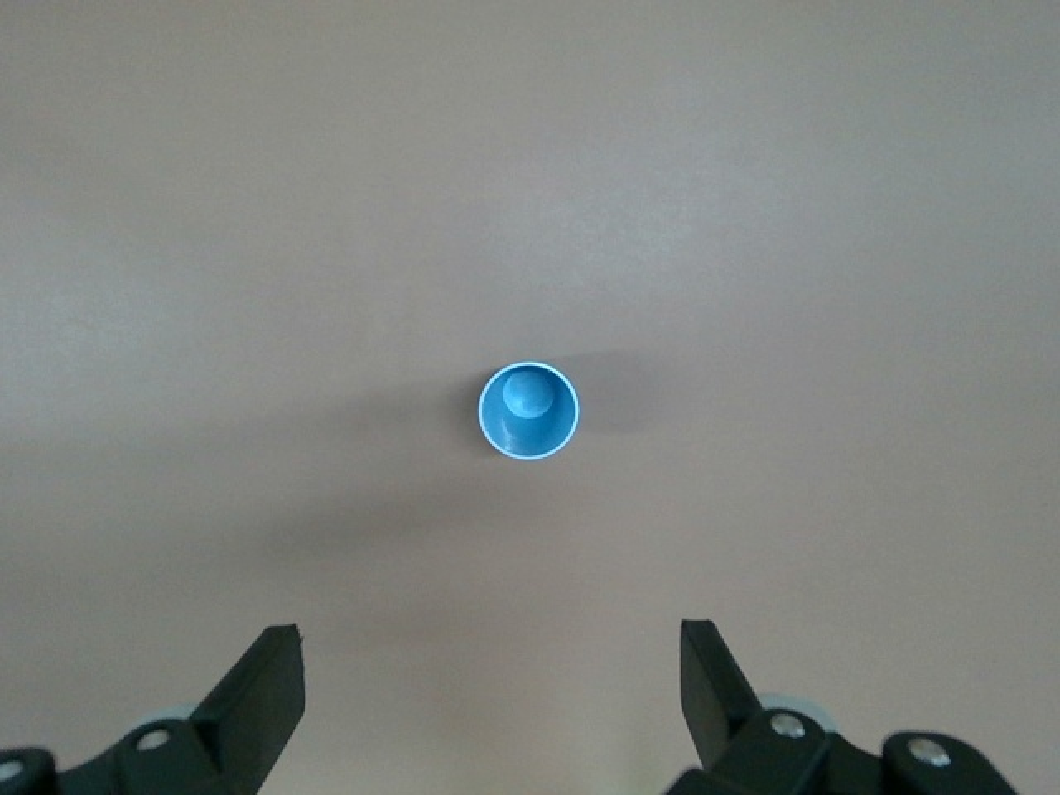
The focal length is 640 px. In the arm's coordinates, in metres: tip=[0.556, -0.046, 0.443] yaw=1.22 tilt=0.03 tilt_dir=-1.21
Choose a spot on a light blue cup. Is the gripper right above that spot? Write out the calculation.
Light blue cup: pixel (527, 404)
Where the gripper would land: (528, 400)
Error right in the image ≈ -0.001 m
Error up in the image ≈ -0.004 m
Image right, in the arm's axes = (cos(yaw), sin(yaw)) = (cos(1.22), sin(1.22)) = (0.344, 0.939)
Image up, in the arm's axes = (-sin(yaw), cos(yaw)) = (-0.939, 0.344)
Move = error right · image right + error up · image up = -0.001 · (0.344, 0.939) + (-0.004) · (-0.939, 0.344) = (0.003, -0.002) m
Goal = tip + move = (0.556, -0.046) + (0.003, -0.002) = (0.559, -0.048) m
Length of the move = √(0.003² + (-0.002)²) = 0.004 m
Lined up (within 0.02 m)? 0.004 < 0.02, so yes
